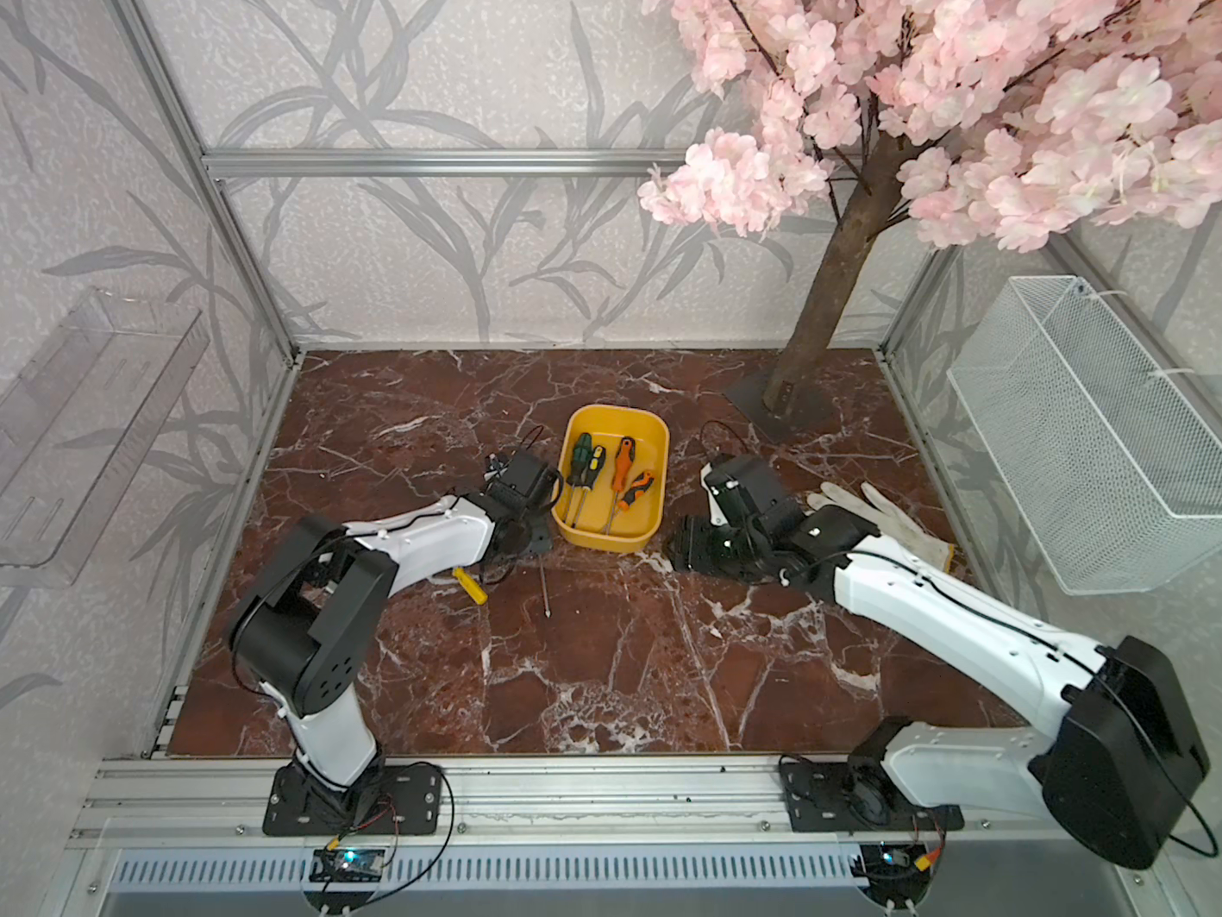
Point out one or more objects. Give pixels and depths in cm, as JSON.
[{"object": "artificial cherry blossom tree", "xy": [1025, 66], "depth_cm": 56.5}, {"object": "dark metal tree base plate", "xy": [818, 414], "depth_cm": 112.6}, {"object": "right circuit board with wires", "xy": [899, 873], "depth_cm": 72.6}, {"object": "aluminium front rail", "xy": [128, 798], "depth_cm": 76.3}]
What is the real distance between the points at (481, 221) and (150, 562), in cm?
70.5
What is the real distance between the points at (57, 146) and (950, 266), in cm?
129.0
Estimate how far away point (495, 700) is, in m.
0.829
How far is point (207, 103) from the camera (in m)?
0.902
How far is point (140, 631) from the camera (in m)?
0.851
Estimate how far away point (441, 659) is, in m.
0.855
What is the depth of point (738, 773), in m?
0.783
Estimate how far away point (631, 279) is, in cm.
115.9
